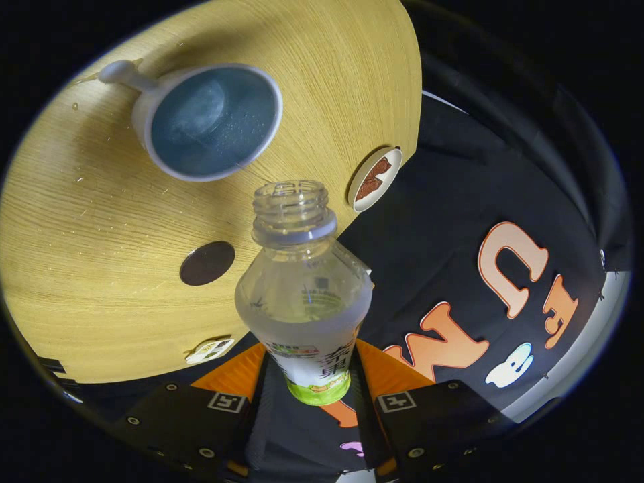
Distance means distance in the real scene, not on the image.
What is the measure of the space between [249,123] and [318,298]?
15.9 cm

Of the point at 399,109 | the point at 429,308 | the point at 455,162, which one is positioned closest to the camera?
the point at 399,109

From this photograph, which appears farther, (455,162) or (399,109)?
(455,162)

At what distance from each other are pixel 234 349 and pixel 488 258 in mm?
991

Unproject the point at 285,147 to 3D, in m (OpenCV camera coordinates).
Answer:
(-0.053, -0.160, 0.297)

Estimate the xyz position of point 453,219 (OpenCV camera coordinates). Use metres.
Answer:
(0.428, -0.085, 0.622)

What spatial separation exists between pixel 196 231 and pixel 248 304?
26.0 centimetres

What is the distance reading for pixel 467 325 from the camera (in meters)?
0.522

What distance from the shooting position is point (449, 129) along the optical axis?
684 millimetres

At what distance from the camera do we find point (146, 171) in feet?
0.549

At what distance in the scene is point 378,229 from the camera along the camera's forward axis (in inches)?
26.65

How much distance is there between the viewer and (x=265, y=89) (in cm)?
11.8

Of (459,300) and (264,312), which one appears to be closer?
(264,312)

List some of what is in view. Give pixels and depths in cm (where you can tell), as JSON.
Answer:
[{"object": "round wooden table", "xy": [80, 221]}, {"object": "white cup", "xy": [211, 121], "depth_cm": 15.1}, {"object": "smaller pale disc", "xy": [209, 349]}, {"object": "clear plastic bottle", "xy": [305, 302]}, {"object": "black booth wall", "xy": [483, 201], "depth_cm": 60.6}, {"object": "dark round coaster", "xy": [207, 263], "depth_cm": 35.2}]

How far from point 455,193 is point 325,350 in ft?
2.495

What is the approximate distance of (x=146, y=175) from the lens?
0.558 feet

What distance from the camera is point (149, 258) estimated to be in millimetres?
243

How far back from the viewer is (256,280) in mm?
85
